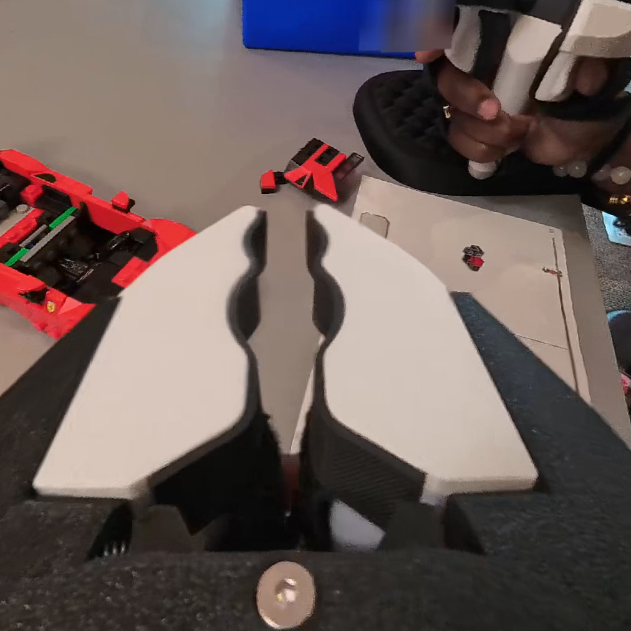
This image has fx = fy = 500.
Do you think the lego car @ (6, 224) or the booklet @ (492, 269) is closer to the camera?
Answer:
lego car
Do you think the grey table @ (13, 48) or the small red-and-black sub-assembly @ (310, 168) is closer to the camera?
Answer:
small red-and-black sub-assembly
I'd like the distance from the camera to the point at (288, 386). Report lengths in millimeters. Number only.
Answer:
223
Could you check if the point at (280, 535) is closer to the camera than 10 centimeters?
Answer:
Nope
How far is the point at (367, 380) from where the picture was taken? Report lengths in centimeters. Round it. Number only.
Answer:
8
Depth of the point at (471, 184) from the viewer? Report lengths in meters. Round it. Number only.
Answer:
0.31
